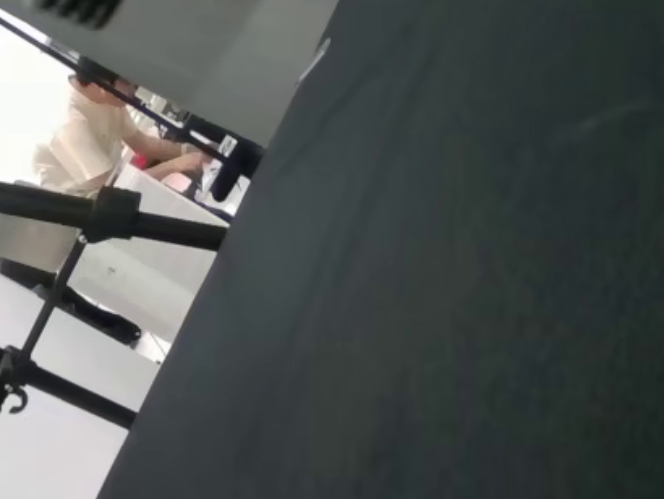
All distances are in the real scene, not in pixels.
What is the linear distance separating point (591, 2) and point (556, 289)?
0.115 meters

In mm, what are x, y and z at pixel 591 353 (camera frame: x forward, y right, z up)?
(191, 49, -20)

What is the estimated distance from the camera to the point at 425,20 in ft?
1.573

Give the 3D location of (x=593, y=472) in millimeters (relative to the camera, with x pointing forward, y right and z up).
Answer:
(171, 44, -37)

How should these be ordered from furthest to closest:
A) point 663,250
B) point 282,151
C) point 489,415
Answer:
1. point 282,151
2. point 489,415
3. point 663,250

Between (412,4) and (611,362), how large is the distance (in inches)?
14.78

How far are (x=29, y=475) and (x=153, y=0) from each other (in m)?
1.087

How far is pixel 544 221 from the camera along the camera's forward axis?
241 mm

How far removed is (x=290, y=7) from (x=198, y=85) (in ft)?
0.873

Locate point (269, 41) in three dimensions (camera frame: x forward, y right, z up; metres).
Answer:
(1.670, -0.106, 0.356)

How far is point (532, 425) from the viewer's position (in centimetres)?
19.6

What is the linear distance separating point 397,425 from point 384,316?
57mm

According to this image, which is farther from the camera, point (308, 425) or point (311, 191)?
point (311, 191)

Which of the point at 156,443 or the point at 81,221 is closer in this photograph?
the point at 156,443

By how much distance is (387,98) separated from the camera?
0.459m

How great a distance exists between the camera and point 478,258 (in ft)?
0.862

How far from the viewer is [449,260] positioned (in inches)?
11.04

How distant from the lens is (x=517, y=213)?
25.7 cm

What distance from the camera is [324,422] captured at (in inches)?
11.77

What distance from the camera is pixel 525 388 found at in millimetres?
205

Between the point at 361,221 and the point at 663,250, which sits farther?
the point at 361,221

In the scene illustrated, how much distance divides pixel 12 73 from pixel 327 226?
614.1cm

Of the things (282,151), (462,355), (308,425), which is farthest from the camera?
(282,151)
